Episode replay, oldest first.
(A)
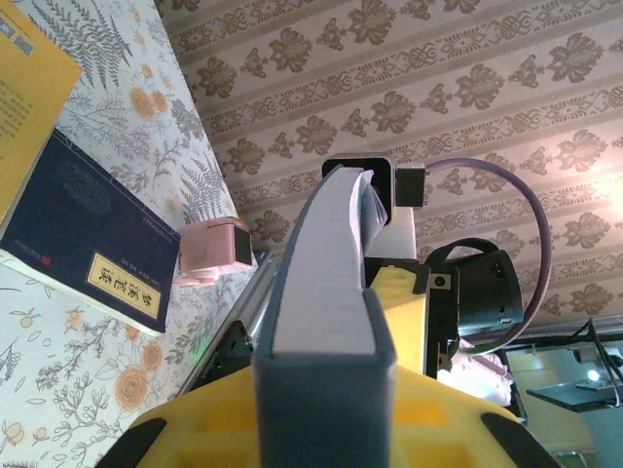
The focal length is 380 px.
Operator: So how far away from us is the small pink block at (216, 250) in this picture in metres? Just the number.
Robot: 0.452
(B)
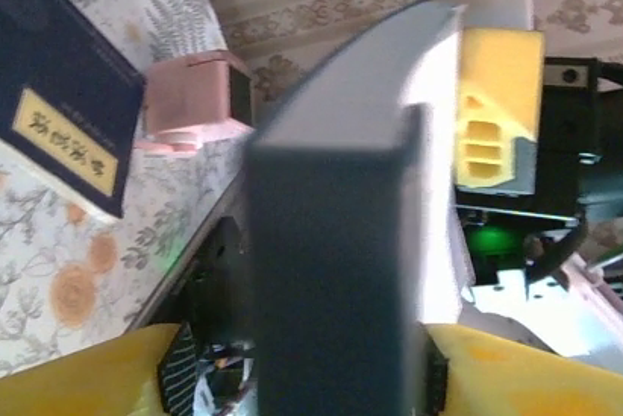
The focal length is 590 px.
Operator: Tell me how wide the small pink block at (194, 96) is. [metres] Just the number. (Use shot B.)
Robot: 0.089
